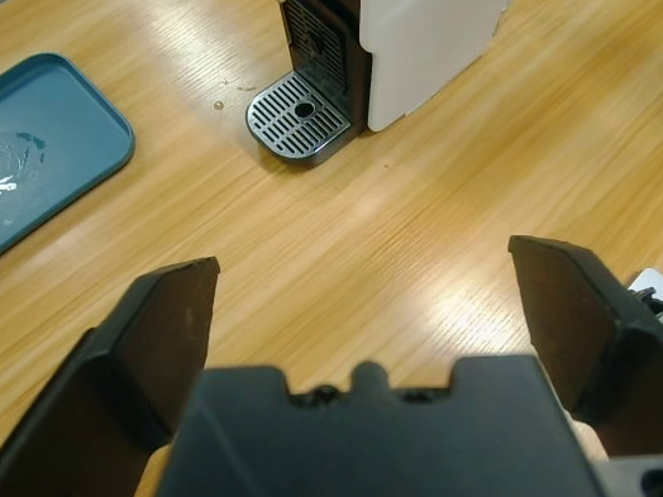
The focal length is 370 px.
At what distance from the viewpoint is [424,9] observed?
11.58 inches

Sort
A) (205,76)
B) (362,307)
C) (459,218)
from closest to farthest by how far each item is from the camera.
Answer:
(362,307) < (459,218) < (205,76)

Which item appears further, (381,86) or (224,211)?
(224,211)

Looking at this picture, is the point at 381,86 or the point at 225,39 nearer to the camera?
the point at 381,86

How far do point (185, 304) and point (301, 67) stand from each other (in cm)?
32.2

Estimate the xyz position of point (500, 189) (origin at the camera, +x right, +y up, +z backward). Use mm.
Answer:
(166, 58, -366)

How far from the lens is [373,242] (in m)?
0.347

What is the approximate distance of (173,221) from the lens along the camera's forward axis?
0.358m

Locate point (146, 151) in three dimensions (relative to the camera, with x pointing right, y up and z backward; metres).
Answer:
(-0.177, 0.092, -0.385)

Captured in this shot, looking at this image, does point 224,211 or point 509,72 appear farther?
point 509,72

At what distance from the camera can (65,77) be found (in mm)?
417

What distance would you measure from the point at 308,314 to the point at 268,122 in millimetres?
183

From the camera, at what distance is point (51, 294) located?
0.333 metres

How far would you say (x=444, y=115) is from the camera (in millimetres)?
399

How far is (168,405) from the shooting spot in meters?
0.091

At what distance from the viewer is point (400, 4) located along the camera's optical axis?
0.893 feet

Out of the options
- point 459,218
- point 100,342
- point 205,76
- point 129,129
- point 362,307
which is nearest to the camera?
point 100,342

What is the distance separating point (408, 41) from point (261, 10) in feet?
0.733

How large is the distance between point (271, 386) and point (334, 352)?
0.863 feet

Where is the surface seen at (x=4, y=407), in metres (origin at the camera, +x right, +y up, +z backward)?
(-0.258, -0.126, -0.299)

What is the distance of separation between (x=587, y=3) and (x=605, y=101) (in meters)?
0.151

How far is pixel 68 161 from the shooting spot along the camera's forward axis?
380 mm

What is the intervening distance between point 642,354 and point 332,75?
0.322 meters
